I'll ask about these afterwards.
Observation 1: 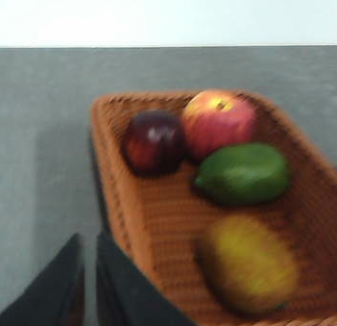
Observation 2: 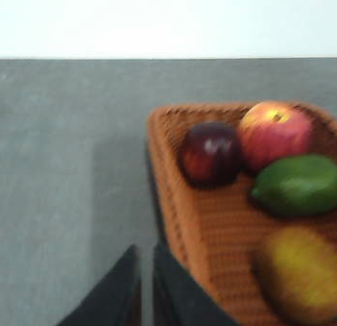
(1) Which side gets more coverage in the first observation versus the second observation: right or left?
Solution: right
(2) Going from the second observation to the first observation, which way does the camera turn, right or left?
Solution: right
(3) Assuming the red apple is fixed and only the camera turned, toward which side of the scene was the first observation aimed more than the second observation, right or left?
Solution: right
